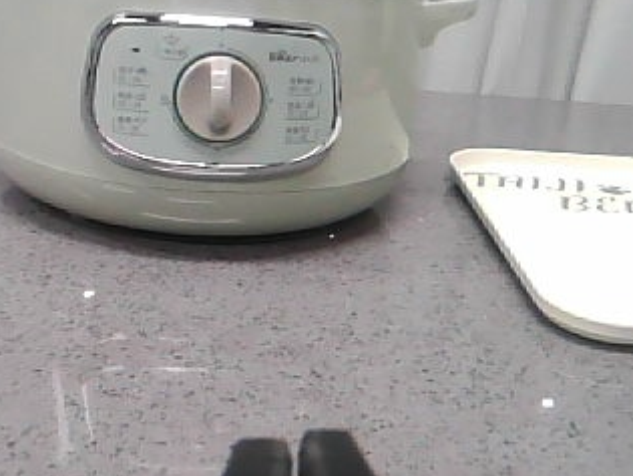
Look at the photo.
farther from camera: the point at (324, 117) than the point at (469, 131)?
no
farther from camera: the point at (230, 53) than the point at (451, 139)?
no
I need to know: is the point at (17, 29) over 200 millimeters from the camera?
yes
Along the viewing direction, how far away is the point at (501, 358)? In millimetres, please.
roughly 421 millimeters
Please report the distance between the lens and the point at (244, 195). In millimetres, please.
roughly 471 millimeters
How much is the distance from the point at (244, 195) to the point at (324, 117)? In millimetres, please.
roughly 53 millimeters
